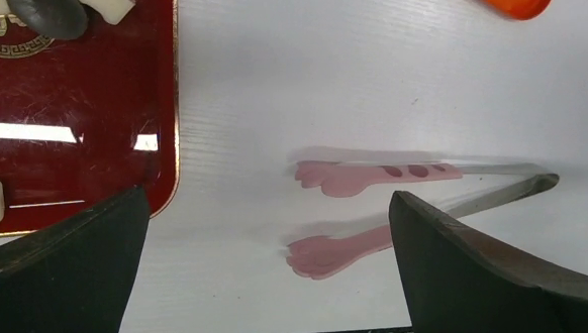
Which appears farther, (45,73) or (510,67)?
(510,67)

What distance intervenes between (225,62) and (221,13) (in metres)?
0.028

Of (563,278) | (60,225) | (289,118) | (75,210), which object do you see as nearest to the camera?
(563,278)

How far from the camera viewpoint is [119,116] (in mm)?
244

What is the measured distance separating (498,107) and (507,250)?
11.03 inches

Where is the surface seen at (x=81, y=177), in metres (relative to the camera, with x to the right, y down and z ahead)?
(-0.122, 0.006, 0.248)

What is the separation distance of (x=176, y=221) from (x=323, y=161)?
0.106m

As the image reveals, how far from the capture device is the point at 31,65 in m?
0.220

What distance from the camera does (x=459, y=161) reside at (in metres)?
0.346

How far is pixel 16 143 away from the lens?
0.230m

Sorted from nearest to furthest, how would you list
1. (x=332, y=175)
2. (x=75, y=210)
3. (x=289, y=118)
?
(x=75, y=210), (x=289, y=118), (x=332, y=175)

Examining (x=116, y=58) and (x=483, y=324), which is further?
(x=116, y=58)

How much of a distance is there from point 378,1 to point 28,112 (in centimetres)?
21.6

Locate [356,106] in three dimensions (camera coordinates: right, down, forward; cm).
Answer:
(4.2, -4.1, 29.8)

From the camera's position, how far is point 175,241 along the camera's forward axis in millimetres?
284

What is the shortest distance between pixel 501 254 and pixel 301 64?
0.672 ft

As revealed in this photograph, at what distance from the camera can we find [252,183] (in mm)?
290

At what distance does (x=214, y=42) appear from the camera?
25.1 centimetres

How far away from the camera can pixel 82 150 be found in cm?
24.3

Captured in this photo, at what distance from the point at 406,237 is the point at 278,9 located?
17.6 centimetres

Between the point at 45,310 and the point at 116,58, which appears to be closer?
the point at 45,310

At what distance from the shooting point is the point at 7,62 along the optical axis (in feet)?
0.708

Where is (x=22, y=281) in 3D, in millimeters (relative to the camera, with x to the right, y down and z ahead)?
(-49, 21, 78)
